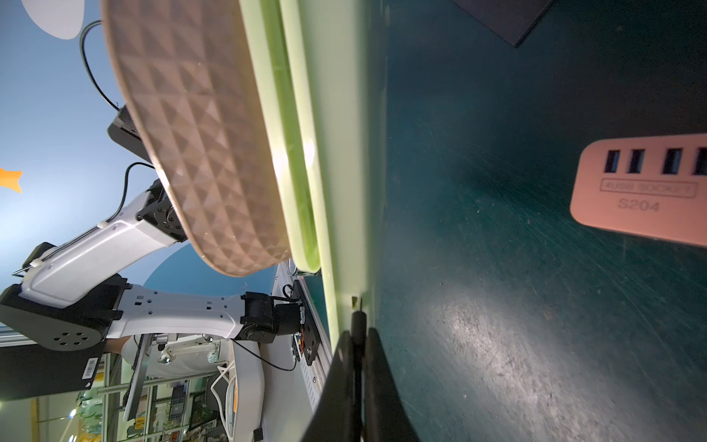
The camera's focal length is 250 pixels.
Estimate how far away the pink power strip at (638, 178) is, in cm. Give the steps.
Real size: about 5.0 cm
Opposite edges: (638, 137), (638, 235)
Size in pixels = 235 - 137 = 98 px
Distance = focal length * real size / size in pixels = 250 * 5.0 / 98 = 12.8 cm
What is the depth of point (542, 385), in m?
0.181
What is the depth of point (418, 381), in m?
0.278
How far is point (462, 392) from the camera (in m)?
0.233
